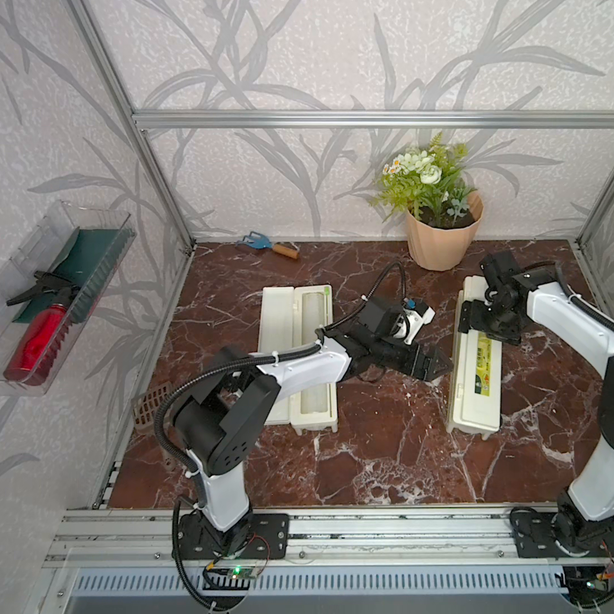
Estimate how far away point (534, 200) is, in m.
1.177
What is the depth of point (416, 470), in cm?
82.6
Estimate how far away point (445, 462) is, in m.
0.837
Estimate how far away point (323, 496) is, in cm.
79.8
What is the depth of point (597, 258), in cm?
122.0
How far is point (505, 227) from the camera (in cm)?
125.2
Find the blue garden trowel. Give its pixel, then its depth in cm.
(253, 239), 124.4 cm
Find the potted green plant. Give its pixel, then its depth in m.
(426, 182), 0.941 m
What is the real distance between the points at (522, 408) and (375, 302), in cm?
44.8
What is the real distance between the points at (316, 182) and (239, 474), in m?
0.759
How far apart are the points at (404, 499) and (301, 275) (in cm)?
61.2
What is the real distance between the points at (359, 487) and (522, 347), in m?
0.497
